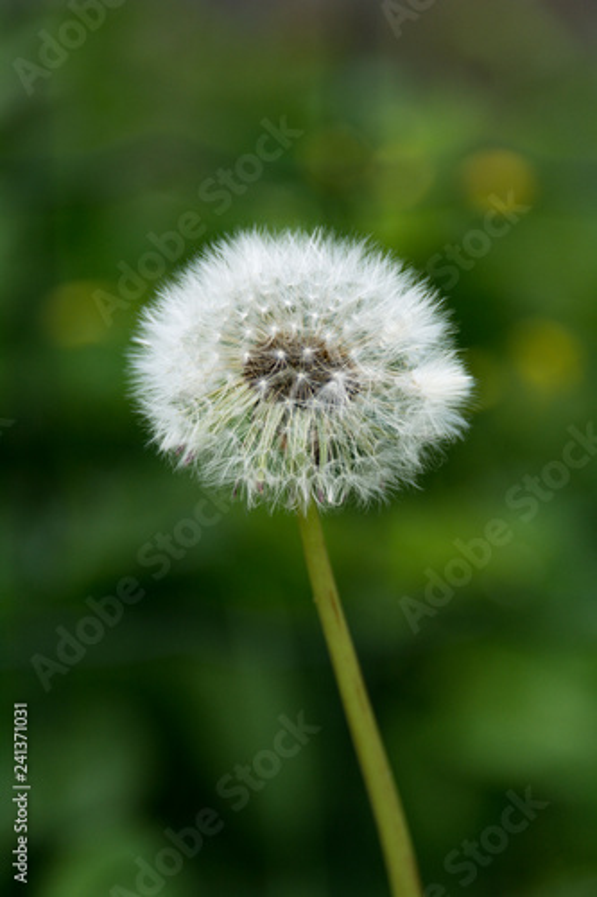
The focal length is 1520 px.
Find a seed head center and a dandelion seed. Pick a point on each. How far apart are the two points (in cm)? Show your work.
Seed head center: at (300, 368), depth ≈ 20.2 cm
Dandelion seed: at (298, 372), depth ≈ 20.1 cm
Gap in the image plane ≈ 0.1 cm
Depth gap = 20.2 - 20.1 = 0.1 cm
Total distance = √(gap in the image plane² + depth gap²) = √(0.1² + 0.1²) = 0.1 cm
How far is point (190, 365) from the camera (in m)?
0.209
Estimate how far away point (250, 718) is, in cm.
27.7
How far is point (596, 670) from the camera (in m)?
0.277
